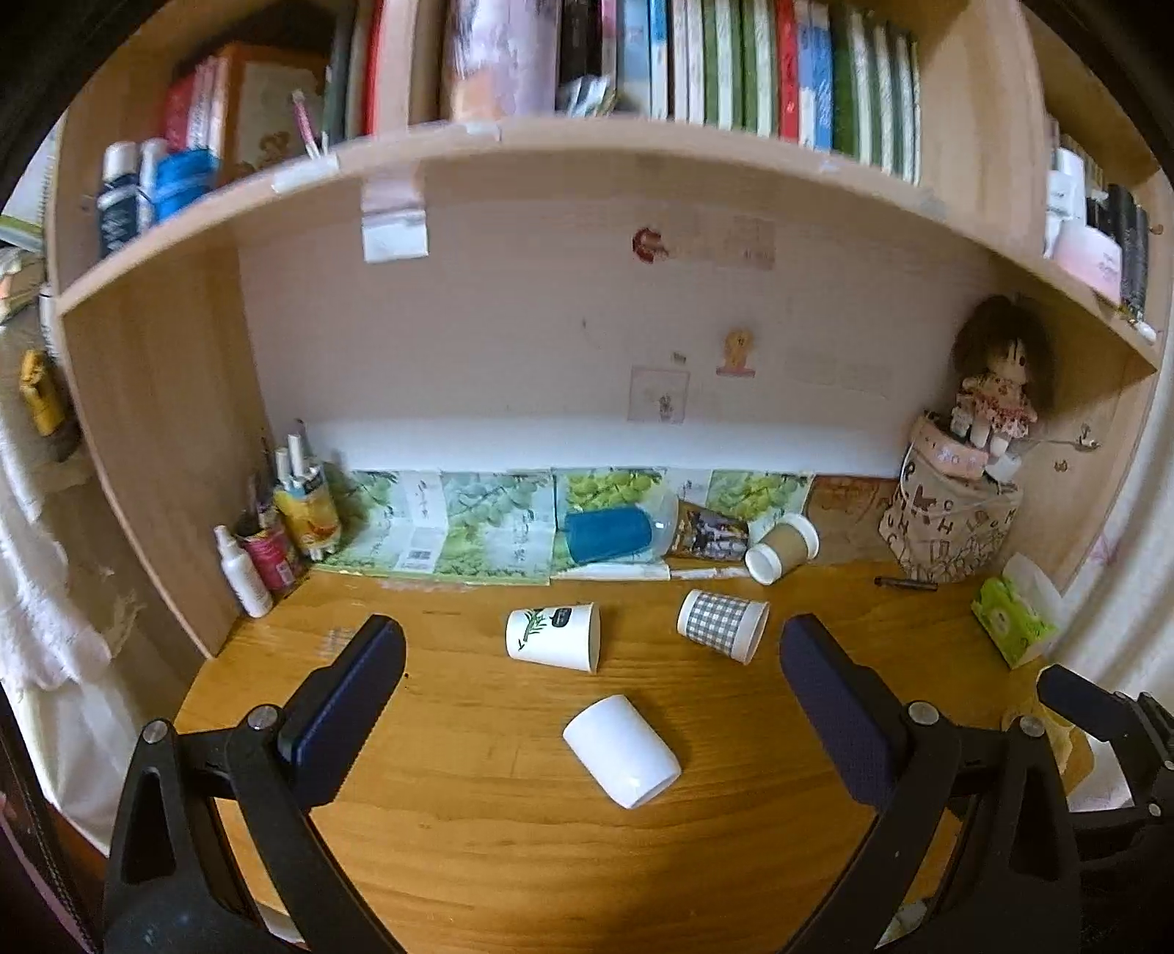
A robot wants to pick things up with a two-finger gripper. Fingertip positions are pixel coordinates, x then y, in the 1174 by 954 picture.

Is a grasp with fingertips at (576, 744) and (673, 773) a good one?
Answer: No

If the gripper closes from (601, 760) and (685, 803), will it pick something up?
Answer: No

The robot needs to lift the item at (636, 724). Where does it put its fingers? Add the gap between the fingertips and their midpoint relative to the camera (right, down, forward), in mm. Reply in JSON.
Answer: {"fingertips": [[580, 782], [660, 732]], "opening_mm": 84, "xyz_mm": [28, 224, 332]}

